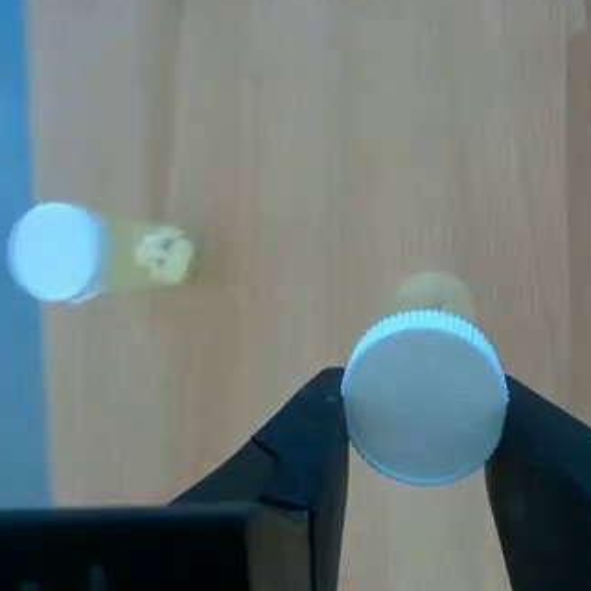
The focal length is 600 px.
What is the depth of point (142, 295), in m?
0.22
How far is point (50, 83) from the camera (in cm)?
22.7
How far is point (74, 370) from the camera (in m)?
0.23
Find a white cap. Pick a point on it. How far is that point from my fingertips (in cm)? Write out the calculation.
Where the fingertips would meet: pixel (426, 403), depth ~ 11.0 cm
White cap: pixel (426, 394), depth ~ 8.8 cm
Ahead = object depth - fingertip depth = 8.8 - 11.0 = -2.2 cm
Right of the fingertips ~ -0.2 cm
Down from the fingertips ~ -0.5 cm
Straight-line distance = sqrt(ahead**2 + right**2 + down**2) = sqrt((-2.2)**2 + (-0.2)**2 + (-0.5)**2) = 2.3 cm
